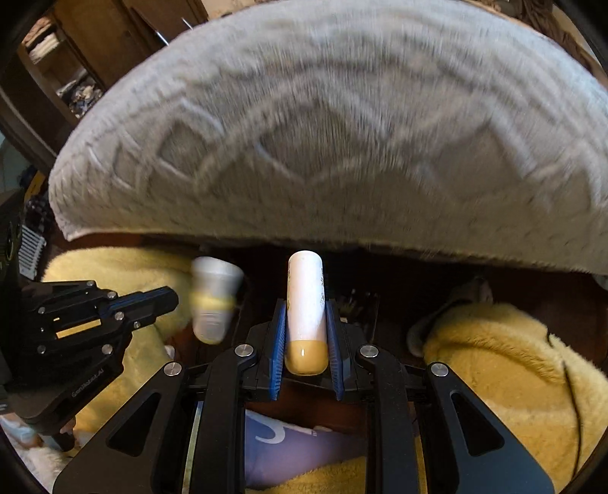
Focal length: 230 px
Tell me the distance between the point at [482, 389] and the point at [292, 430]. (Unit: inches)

9.8 in

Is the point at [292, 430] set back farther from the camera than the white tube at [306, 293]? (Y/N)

Y

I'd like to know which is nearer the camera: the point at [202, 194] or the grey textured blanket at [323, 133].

the grey textured blanket at [323, 133]

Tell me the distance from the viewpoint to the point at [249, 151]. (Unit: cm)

13.7 cm

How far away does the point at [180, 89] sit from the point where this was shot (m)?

0.120 m

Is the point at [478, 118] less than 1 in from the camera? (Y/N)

N

